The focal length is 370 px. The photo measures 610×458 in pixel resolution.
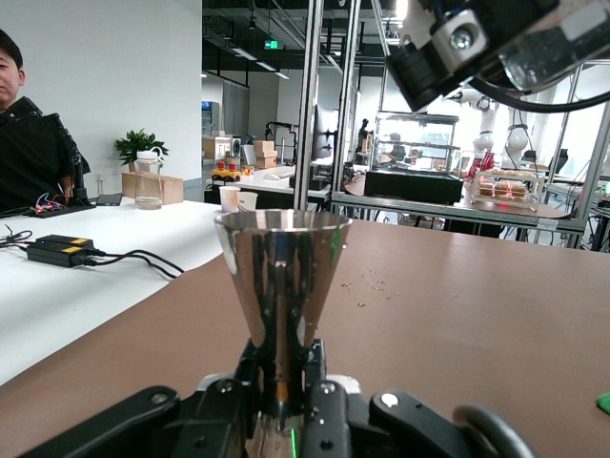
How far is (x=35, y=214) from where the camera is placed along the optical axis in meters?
1.070

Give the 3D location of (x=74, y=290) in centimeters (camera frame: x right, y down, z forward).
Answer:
(-40.5, 10.0, 63.6)

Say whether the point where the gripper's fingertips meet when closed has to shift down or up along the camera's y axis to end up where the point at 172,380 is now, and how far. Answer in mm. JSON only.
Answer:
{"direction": "down", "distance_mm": 105}

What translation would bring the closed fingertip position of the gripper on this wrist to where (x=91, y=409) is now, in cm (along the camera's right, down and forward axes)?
(-20.6, 11.4, 20.1)

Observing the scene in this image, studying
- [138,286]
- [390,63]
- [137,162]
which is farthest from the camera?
[137,162]

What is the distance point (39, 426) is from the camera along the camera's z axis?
0.340 metres

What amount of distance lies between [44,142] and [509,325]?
1367 mm

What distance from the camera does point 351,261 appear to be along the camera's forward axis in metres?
0.878

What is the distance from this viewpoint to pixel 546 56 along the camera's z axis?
20.8 centimetres

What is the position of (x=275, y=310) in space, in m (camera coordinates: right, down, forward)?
(-0.010, 0.024, 0.113)

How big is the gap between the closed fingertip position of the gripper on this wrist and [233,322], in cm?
41.1

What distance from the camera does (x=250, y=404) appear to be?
0.124 m

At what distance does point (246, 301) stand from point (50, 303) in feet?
2.019

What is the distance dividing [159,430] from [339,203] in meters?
1.838

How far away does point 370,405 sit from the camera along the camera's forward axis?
0.364 feet

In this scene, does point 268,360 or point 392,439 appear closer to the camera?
point 392,439

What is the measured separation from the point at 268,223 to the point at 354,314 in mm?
507

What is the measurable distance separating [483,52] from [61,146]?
1362 mm

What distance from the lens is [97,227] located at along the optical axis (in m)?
1.014

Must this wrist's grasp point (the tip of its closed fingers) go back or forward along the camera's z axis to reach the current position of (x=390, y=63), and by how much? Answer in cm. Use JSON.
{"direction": "forward", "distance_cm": 7.8}

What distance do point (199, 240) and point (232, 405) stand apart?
2.952 feet

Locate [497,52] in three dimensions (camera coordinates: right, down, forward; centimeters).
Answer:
(11.0, -10.5, 21.3)

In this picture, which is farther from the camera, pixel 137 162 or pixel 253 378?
pixel 137 162

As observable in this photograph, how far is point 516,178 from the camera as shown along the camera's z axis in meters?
1.910

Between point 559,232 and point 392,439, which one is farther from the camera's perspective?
point 559,232

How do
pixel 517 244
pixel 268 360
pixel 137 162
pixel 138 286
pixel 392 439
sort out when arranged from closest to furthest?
pixel 392 439, pixel 268 360, pixel 138 286, pixel 517 244, pixel 137 162

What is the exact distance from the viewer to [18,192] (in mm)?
1100
